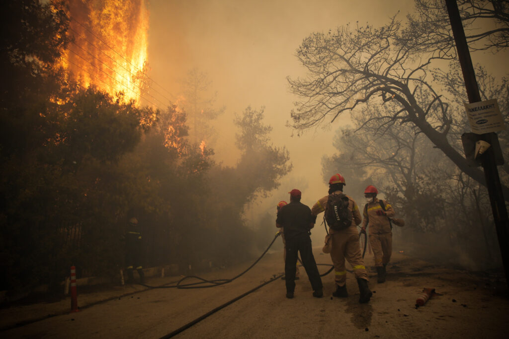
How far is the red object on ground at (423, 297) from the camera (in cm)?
408.6
